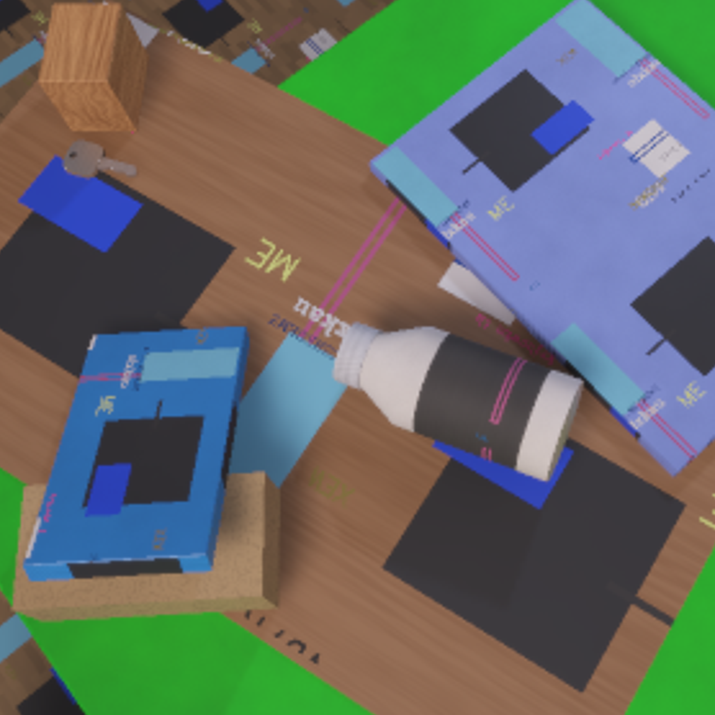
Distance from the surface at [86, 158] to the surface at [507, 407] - 11.1 inches
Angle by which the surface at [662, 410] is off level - 0 deg
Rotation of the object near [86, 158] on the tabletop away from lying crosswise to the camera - 20 deg
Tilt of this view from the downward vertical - 21 deg
